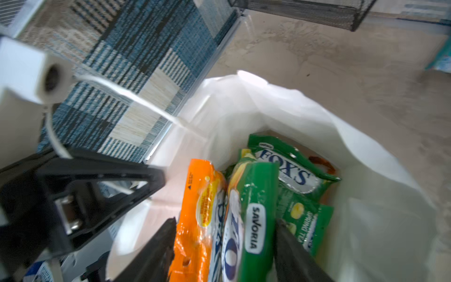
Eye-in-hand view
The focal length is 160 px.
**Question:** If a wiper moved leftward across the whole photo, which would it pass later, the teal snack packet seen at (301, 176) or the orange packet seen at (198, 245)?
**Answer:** The orange packet.

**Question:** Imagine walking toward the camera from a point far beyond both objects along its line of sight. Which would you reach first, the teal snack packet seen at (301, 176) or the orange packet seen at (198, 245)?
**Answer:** The teal snack packet.

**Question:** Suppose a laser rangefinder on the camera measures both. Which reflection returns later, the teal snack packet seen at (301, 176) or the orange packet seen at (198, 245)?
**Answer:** The teal snack packet.

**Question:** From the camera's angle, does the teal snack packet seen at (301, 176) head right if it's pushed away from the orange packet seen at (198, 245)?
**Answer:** Yes.

